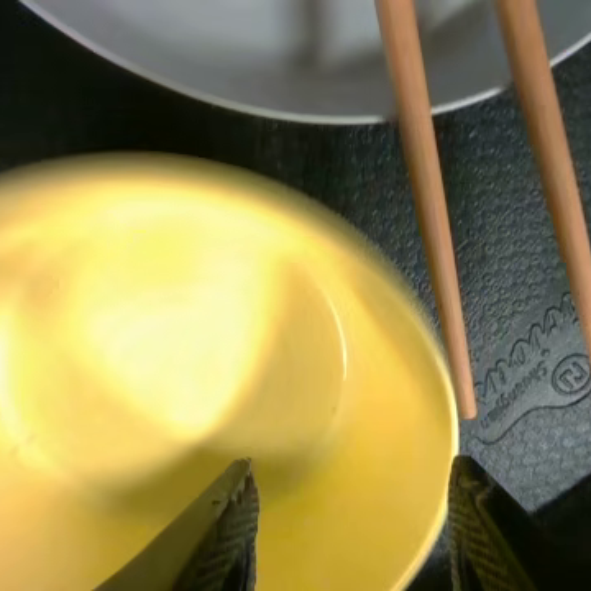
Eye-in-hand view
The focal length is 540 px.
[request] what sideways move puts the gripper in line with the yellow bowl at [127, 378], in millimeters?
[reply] left 61
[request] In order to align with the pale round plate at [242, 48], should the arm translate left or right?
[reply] left
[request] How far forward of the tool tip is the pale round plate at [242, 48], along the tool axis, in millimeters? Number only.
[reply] 62
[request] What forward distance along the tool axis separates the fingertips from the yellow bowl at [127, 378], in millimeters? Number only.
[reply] 47
